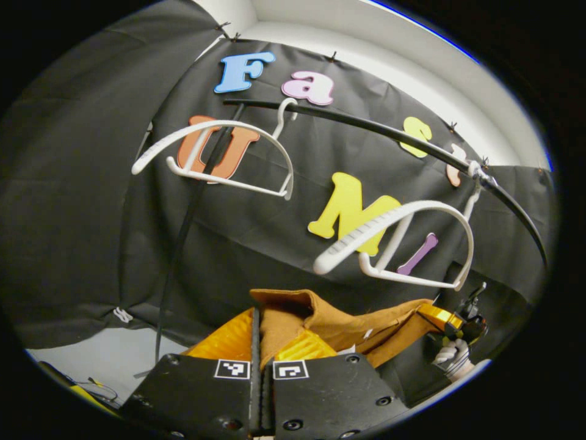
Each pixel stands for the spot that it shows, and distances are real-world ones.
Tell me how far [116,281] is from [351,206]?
4.103ft

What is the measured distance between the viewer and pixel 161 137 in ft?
2.070

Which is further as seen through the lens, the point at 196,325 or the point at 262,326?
the point at 196,325

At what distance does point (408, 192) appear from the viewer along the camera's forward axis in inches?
29.67

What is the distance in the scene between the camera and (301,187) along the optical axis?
0.742m

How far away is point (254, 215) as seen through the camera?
753 mm

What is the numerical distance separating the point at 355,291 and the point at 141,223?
106.6 centimetres

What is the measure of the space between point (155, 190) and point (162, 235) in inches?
9.65

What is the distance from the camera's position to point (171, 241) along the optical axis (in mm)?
765

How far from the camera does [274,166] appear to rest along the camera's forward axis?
28.44 inches

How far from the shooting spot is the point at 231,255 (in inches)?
30.69

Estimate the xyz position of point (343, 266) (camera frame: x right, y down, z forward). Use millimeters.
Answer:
(224, 225, 801)

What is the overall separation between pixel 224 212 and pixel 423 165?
0.929m

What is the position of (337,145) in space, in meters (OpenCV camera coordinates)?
(0.188, -0.334, 0.719)

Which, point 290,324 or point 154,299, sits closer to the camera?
point 290,324

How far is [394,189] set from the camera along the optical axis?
0.750 m

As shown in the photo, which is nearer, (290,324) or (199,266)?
(290,324)

